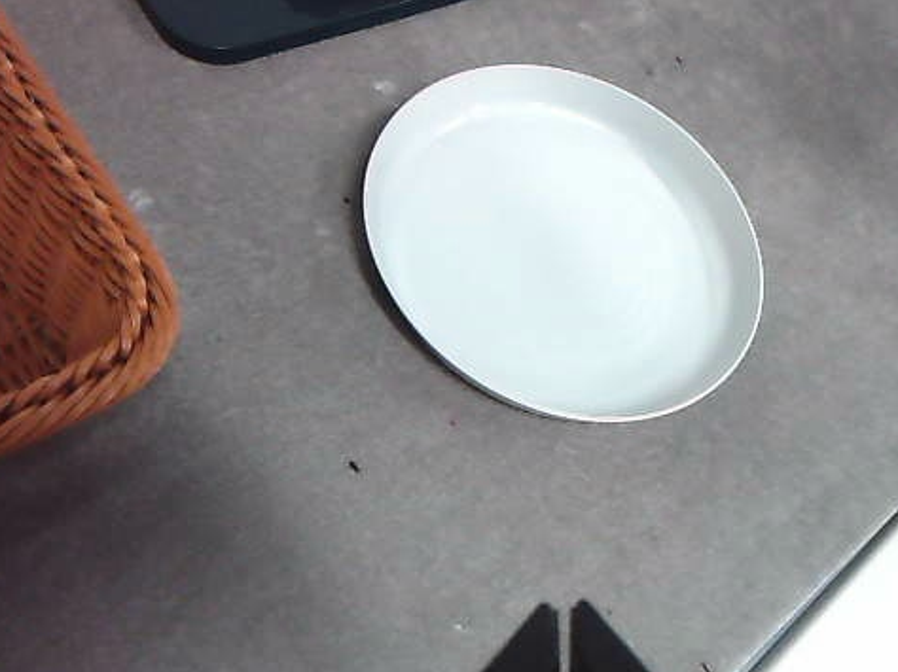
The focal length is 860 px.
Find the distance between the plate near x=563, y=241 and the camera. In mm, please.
It's about 399 millimeters away.
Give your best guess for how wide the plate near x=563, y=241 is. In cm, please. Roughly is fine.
That'd be about 19 centimeters.
